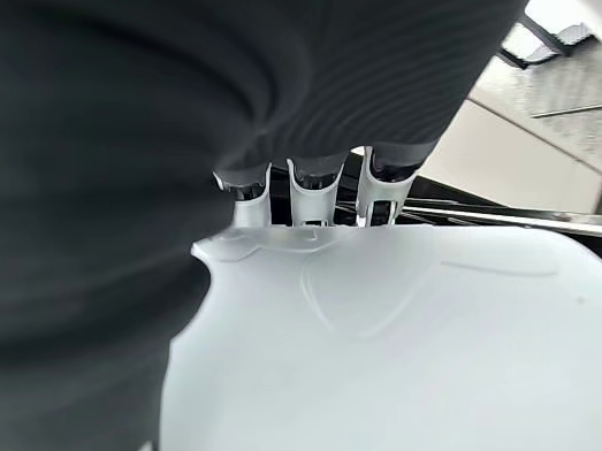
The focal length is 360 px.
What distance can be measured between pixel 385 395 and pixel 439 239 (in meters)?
0.048

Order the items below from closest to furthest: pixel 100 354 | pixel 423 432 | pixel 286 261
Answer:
pixel 100 354 < pixel 423 432 < pixel 286 261

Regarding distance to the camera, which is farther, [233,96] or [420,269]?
[420,269]

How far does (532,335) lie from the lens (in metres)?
0.102

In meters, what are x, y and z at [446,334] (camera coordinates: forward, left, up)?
(0.099, -0.038, -0.029)

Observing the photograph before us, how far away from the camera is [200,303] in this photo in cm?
7.5

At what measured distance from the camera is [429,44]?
0.077 metres

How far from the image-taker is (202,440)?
0.289 feet

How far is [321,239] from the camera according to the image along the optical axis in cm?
11.6

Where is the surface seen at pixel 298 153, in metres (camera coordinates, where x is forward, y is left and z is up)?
(0.100, 0.001, 0.019)

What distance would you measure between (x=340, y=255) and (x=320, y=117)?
0.136ft

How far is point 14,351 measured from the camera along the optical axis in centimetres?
5.0

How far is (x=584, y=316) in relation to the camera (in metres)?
0.112

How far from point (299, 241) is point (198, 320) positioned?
0.132 feet

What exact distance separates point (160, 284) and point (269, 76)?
1.83 inches

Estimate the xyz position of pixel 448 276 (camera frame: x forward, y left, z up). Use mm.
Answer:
(110, -42, -15)

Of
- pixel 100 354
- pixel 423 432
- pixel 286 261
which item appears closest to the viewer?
pixel 100 354

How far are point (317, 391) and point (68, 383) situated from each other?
55 millimetres

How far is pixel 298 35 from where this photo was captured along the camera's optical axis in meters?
0.072

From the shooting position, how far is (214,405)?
89mm

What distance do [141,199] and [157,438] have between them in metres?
0.062
